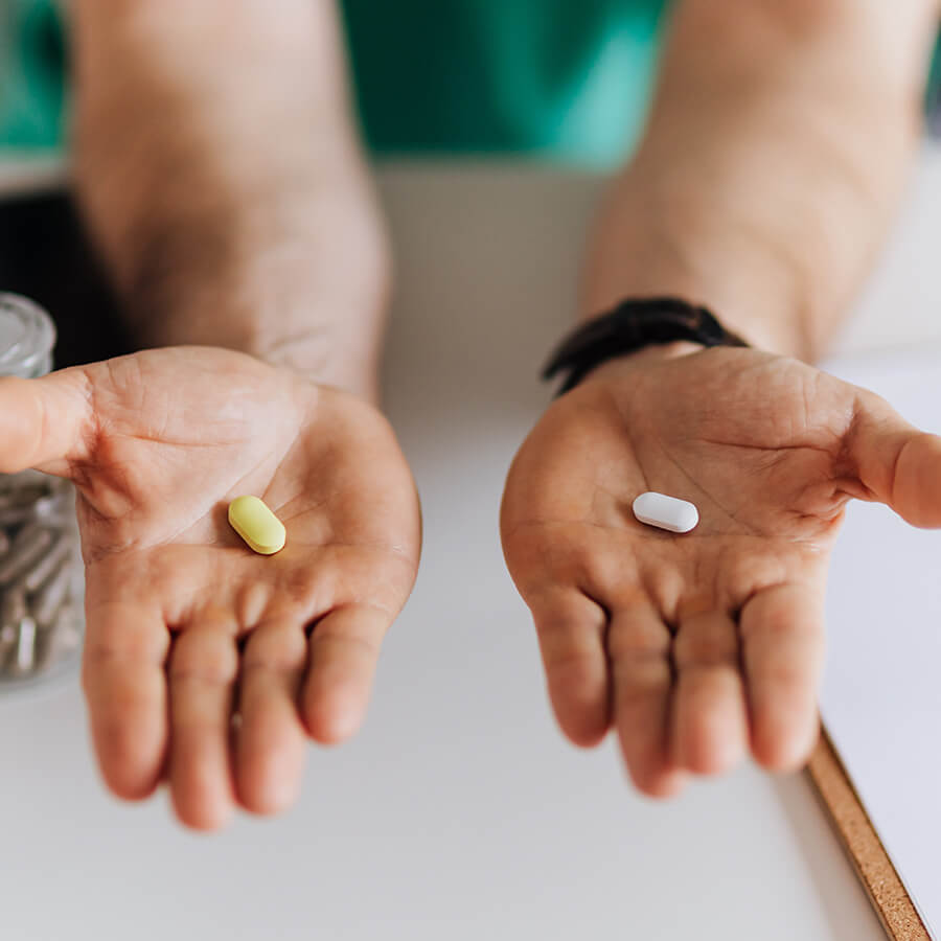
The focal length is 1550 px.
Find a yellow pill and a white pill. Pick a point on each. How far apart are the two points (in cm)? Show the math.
Yellow pill: at (257, 525), depth ≈ 39.2 cm
White pill: at (665, 511), depth ≈ 39.6 cm
Difference in the image plane ≈ 10.4 cm
Depth difference = 39.6 − 39.2 = 0.4 cm
Straight-line distance = √(difference in the image plane² + depth difference²) = √(10.4² + 0.4²) = 10.4 cm
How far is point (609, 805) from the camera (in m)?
0.426
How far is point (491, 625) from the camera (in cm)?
43.3
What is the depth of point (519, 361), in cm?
54.1
